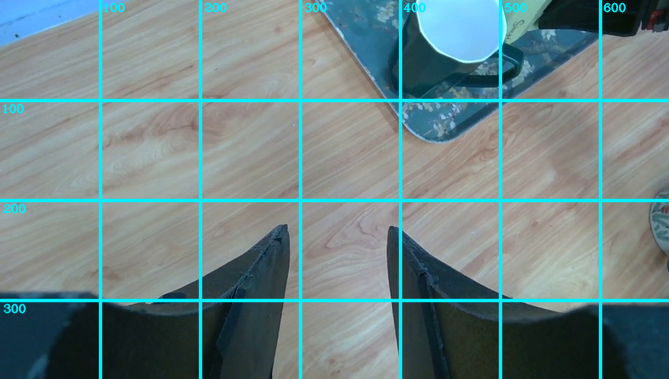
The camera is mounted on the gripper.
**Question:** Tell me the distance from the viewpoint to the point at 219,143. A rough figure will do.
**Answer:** Looks like 342 mm.

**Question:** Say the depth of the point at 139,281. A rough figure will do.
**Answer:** Maybe 307 mm.

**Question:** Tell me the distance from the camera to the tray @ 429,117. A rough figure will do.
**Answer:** Close to 390 mm.

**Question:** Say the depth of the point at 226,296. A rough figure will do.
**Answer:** The camera is 74 mm from the point at 226,296.

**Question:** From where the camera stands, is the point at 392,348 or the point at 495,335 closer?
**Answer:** The point at 495,335, I think.

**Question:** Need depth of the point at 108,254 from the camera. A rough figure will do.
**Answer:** I'd say 306 mm.

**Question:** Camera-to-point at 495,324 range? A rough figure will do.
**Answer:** Looks like 47 mm.

